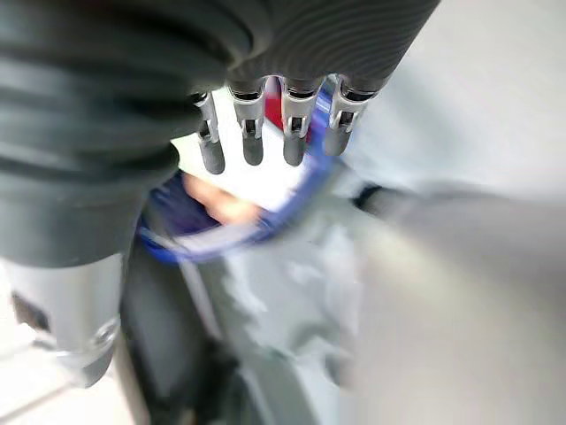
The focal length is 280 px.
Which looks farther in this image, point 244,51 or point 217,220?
point 217,220

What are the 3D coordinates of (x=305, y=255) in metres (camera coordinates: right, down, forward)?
(0.096, 0.078, 0.748)

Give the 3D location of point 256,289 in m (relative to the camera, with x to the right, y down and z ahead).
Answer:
(-0.038, 0.179, 0.787)

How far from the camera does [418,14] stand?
0.066 metres

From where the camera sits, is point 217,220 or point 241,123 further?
point 217,220

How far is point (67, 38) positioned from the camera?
0.034m

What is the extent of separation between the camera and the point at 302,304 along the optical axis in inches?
29.56

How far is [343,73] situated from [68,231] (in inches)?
3.20

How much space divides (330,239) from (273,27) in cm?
69.5

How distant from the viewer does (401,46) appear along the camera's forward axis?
7.5 cm

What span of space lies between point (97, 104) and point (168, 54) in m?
0.014

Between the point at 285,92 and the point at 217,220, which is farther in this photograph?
the point at 217,220

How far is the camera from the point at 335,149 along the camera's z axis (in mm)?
164

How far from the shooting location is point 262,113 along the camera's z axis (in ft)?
0.501

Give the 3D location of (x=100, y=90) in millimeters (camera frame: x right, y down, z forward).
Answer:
(-24, -19, 40)

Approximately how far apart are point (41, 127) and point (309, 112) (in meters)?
0.133

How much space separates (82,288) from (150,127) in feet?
0.117

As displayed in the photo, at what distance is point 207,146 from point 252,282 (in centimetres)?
66.8

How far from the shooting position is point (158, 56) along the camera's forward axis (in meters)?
0.044

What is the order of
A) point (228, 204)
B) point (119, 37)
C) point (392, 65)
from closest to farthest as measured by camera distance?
point (119, 37) < point (392, 65) < point (228, 204)

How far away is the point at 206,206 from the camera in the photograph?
535 millimetres

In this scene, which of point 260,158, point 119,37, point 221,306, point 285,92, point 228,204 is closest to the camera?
point 119,37

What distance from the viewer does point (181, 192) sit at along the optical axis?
0.533 m
